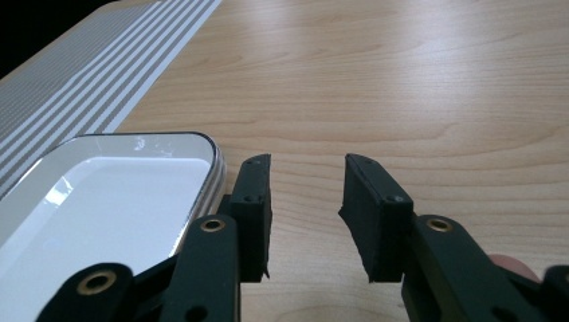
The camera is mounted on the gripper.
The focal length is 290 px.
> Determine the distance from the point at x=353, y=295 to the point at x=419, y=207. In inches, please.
About 2.2 inches apart.
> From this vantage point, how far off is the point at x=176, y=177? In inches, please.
7.7 inches or so.
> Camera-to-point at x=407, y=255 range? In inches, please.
It's about 2.9 inches away.
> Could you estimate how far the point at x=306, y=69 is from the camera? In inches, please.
It's about 10.0 inches away.
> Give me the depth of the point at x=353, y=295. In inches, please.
The depth is 5.1 inches.
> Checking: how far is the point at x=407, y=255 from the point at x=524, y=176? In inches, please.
It's about 4.5 inches.
